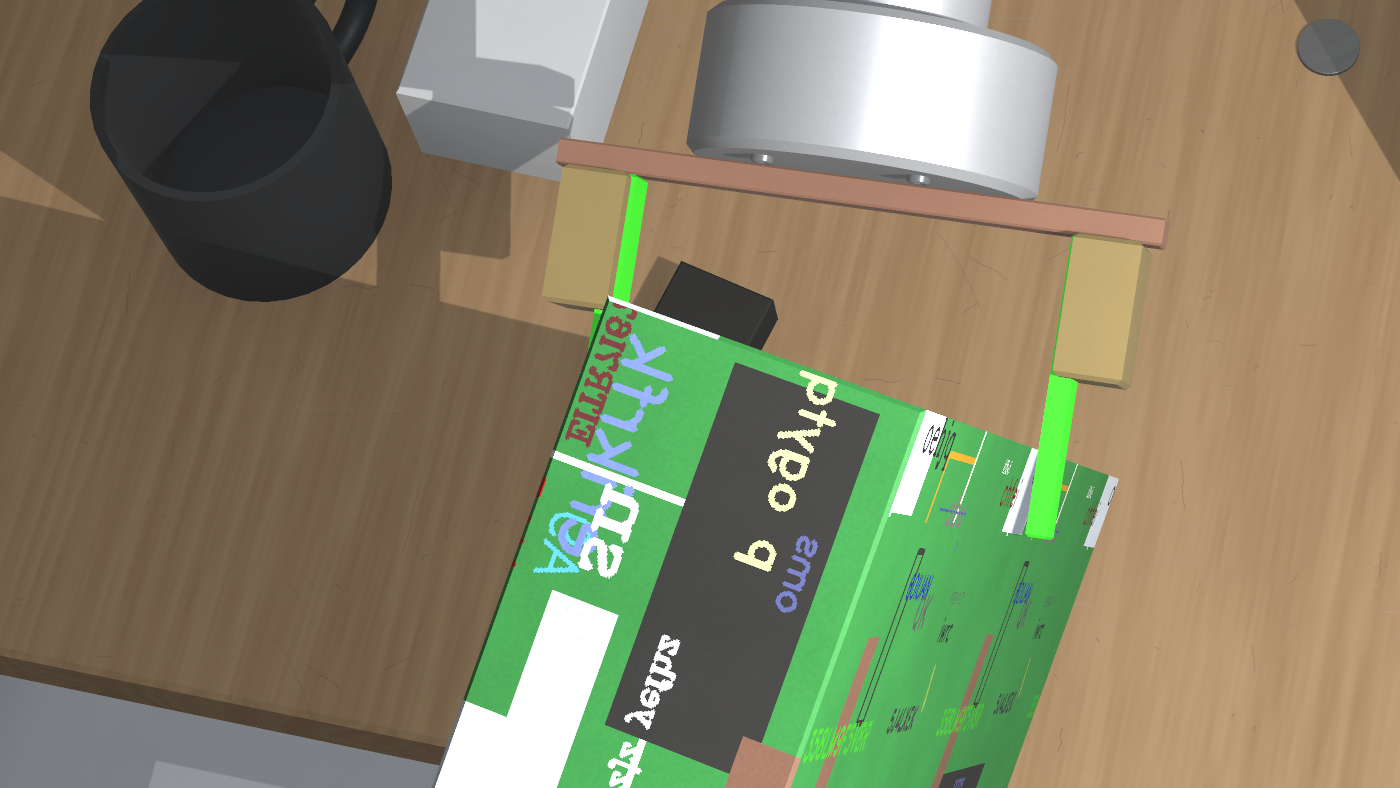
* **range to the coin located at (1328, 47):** 106.2 cm
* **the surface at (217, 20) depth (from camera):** 105.4 cm
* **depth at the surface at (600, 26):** 104.7 cm
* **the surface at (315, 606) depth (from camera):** 103.4 cm
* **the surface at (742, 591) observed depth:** 57.8 cm
